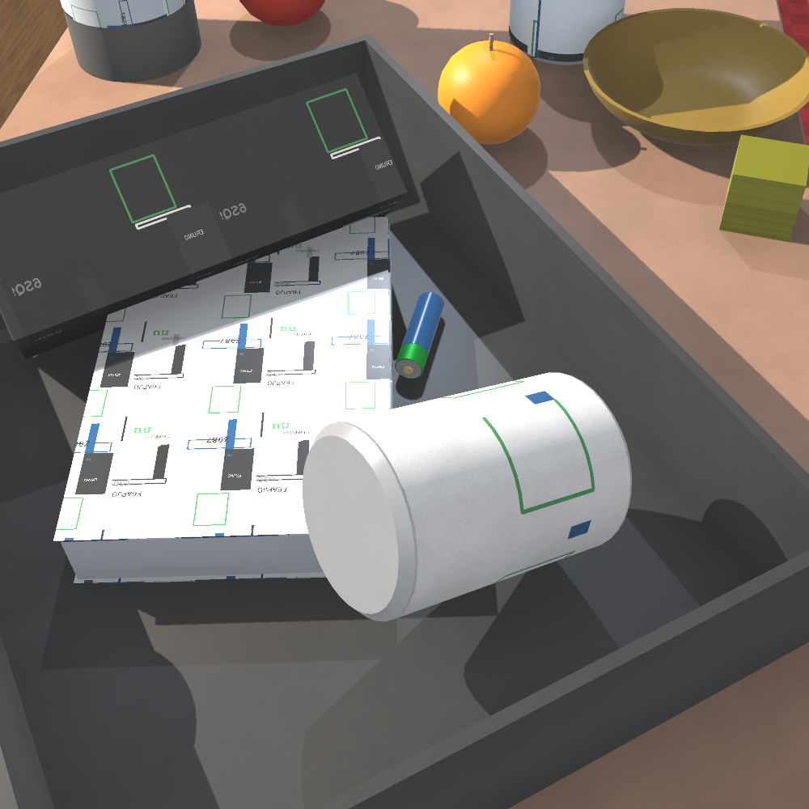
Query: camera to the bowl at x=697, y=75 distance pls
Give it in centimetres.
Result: 71.1
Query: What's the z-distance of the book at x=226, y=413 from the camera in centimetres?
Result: 47.9
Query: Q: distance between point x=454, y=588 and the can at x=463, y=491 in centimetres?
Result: 3.7
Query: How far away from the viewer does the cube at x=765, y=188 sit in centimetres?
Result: 58.2
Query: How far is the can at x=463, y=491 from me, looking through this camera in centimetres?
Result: 36.8
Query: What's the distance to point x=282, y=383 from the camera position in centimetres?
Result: 49.1
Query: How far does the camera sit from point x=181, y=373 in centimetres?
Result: 49.7
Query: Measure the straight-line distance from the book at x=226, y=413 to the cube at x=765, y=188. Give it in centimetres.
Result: 31.9
